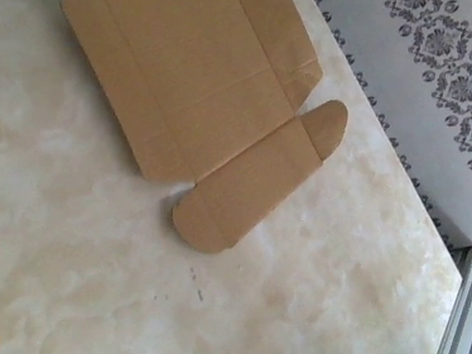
### With 5 in more along my pointing direction, would I still be short of the brown paper box seen at (197, 46)? True or false?
true

### Does the brown paper box seen at (197, 46) lie on the left-hand or right-hand side of the gripper?
left

